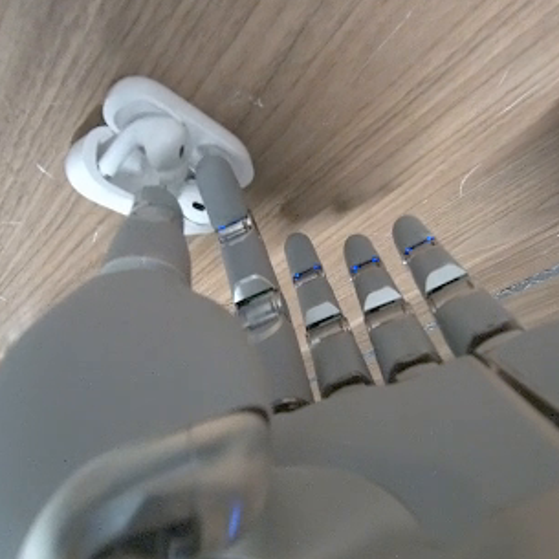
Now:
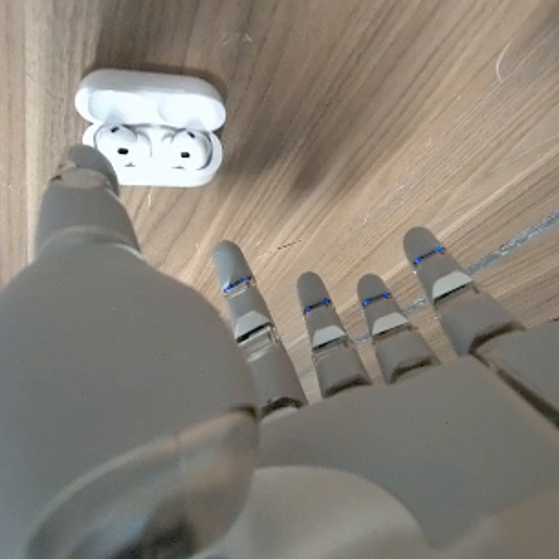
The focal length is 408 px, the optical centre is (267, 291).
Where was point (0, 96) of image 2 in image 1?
out of view
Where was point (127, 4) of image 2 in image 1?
[141, 33]
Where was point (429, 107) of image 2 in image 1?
[399, 203]
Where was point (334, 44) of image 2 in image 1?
[338, 130]
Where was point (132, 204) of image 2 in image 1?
[73, 239]
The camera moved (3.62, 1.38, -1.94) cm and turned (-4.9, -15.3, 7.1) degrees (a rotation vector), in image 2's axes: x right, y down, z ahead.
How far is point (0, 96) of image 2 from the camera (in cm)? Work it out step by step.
Same point in image 1: out of view, so can't triangulate
Depth by eye ≈ 17.3 cm
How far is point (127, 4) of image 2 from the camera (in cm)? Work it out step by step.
Same point in image 1: (141, 33)
Lens distortion: small, but non-square pixels can throw off triangulation
Depth by eye ≈ 14.9 cm
